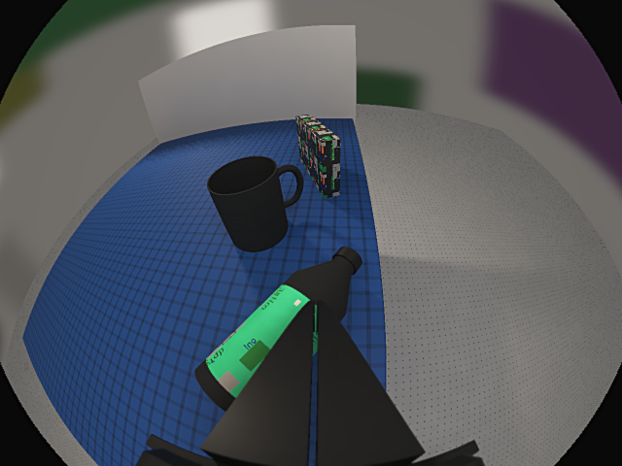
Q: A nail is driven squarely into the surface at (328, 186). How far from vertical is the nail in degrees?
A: 90 deg.
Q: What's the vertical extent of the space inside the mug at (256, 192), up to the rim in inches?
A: 3.7 in.
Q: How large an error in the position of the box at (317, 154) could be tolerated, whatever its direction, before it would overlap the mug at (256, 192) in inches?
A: 1.4 in.
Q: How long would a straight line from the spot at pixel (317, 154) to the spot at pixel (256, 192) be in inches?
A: 5.5 in.
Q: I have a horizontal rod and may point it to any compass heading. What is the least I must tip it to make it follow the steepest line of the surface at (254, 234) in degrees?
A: 90 deg.
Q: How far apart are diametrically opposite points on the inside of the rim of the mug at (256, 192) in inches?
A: 3.4 in.
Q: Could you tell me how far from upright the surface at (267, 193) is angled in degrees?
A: 0 deg.
